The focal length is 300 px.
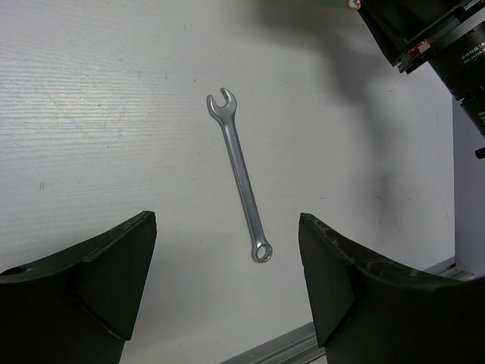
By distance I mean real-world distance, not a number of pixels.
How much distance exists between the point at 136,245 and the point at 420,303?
0.335 feet

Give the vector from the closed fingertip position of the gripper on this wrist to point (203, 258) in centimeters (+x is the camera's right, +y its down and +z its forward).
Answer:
(-2.7, 5.6, 14.7)

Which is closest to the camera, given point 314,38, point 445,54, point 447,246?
point 445,54

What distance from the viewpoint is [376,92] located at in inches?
16.74

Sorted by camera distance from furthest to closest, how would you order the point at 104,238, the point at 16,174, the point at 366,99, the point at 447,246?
the point at 447,246 → the point at 366,99 → the point at 16,174 → the point at 104,238

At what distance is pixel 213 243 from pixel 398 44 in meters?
0.272

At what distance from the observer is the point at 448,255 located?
0.552m

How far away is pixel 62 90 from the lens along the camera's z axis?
0.231m

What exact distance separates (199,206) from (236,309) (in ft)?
0.396

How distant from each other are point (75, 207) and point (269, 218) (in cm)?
19.4

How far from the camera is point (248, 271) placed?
324 millimetres

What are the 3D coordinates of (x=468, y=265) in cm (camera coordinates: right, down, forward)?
(47.1, 16.3, 60.0)

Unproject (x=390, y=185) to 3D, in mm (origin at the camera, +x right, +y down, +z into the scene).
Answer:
(234, 1, 449)

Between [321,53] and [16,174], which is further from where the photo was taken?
[321,53]

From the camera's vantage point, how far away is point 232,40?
1.000 ft

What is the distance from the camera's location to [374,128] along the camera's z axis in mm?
426

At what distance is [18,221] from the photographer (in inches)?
8.63

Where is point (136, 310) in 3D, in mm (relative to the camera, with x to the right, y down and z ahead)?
(-42, 52, 123)

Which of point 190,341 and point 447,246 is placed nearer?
point 190,341

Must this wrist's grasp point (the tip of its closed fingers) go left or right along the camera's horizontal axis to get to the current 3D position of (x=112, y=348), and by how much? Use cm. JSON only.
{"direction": "left", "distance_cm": 3.7}

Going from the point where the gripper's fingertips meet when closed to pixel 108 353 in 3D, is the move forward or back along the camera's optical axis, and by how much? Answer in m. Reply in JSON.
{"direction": "back", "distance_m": 0.053}

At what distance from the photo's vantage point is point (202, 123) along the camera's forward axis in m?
0.292

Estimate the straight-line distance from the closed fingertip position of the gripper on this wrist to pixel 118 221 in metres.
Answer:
0.144

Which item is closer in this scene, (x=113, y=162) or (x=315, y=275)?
(x=315, y=275)

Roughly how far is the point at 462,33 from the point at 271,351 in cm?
37.5

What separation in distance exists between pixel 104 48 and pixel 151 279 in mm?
204

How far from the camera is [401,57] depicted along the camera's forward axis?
1.004ft
